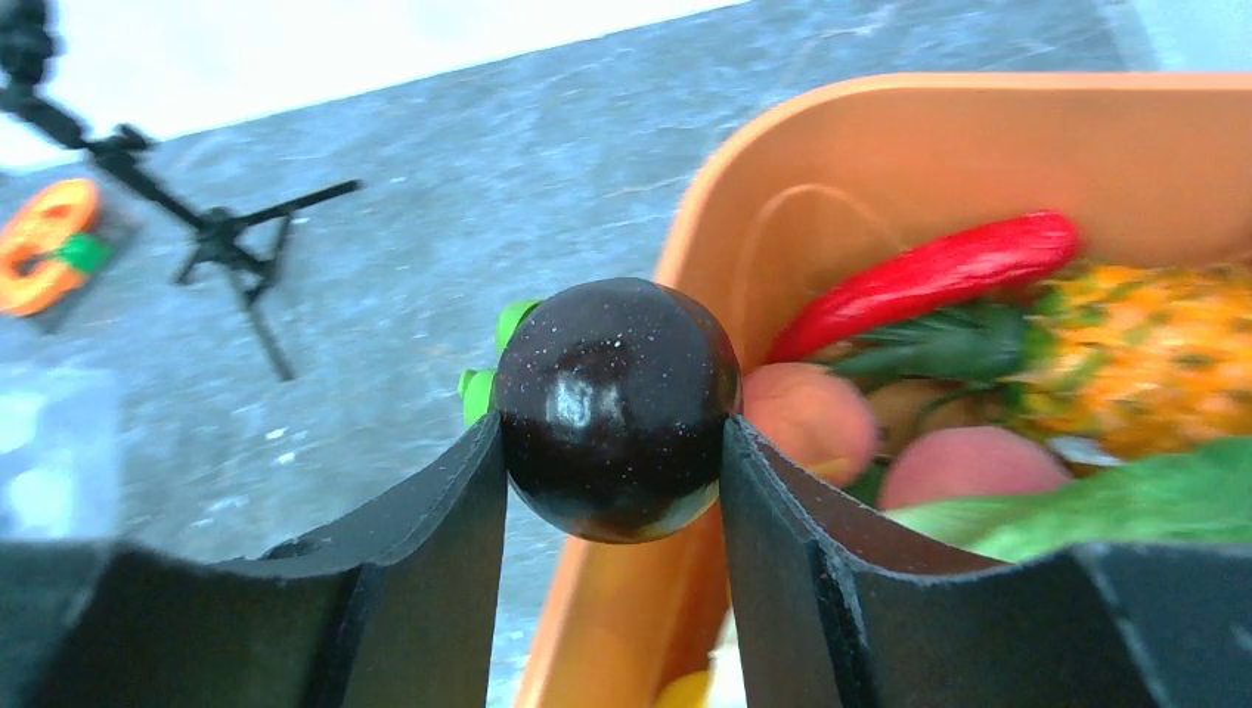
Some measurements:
Estimate the offset from the camera to the pineapple in inches, expressed along x forward, y right, z up. -> (8.9, 7.0, 0.0)
Estimate the offset from the camera to the red chilli in inches, expressed along x forward, y right, z up. -> (10.1, 6.1, 1.6)
